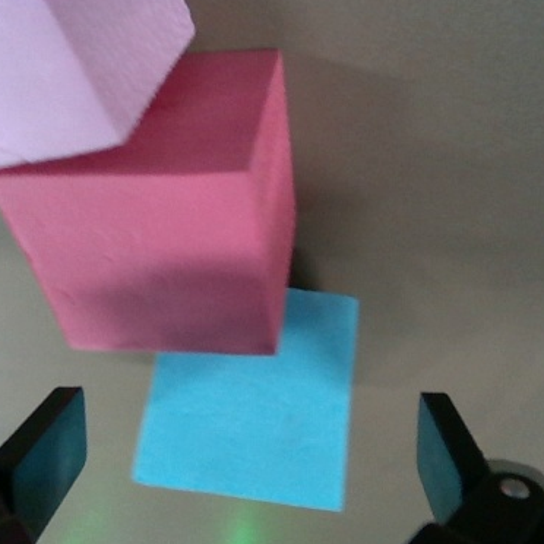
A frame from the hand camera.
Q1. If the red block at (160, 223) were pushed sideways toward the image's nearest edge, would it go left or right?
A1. left

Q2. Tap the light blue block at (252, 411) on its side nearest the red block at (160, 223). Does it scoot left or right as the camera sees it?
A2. right

